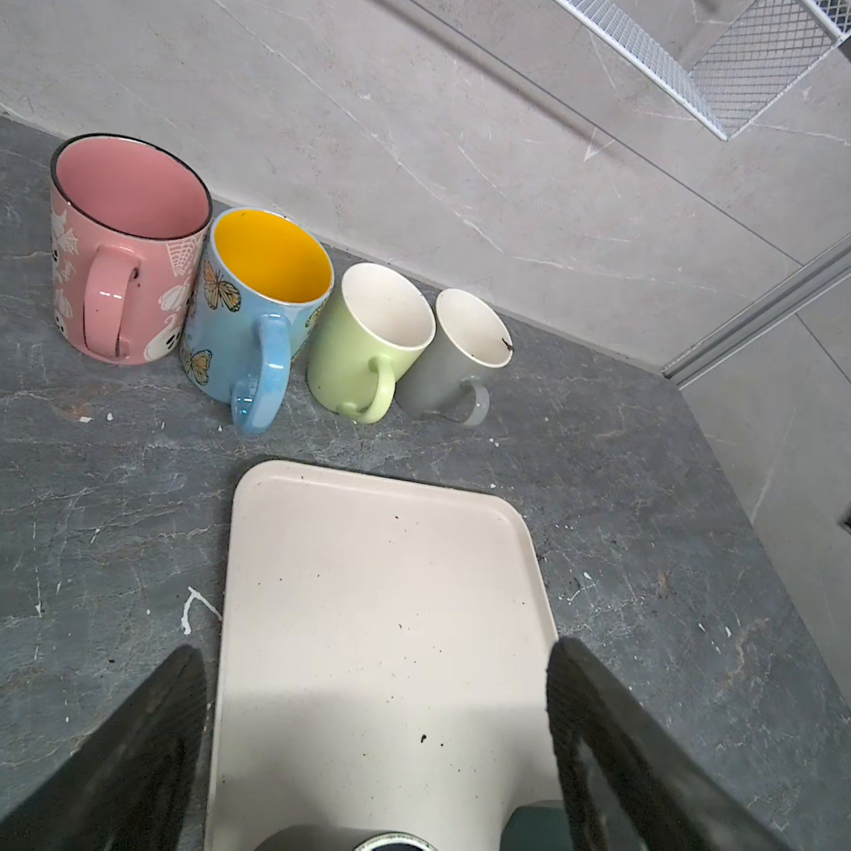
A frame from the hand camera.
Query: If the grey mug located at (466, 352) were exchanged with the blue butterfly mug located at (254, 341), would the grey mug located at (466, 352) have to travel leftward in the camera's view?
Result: Yes.
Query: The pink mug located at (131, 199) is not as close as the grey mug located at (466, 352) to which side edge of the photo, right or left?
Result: Right.
